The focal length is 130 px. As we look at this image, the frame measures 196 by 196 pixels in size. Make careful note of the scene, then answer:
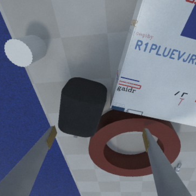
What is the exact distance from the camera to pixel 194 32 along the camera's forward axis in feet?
0.276

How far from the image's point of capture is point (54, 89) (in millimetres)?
152

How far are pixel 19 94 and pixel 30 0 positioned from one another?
1408 mm

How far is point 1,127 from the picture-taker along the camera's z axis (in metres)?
1.614

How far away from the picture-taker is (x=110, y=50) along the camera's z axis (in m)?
0.122

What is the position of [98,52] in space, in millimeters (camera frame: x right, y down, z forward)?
(1, -44, 125)

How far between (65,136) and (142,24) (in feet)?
0.557

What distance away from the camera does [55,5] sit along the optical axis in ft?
0.357

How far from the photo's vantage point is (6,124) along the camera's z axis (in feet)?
5.169

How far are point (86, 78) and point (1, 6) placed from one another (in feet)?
0.298

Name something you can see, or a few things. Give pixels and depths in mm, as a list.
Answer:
- cap (25, 50): 105 mm
- plug (81, 106): 106 mm
- bolt (177, 167): 199 mm

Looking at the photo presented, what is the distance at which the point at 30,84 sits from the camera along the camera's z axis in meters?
1.255

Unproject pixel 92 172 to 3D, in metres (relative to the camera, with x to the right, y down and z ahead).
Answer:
(-0.009, 0.135, 0.237)

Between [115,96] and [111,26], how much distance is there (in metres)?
0.061

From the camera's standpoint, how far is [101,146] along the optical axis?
16.0cm
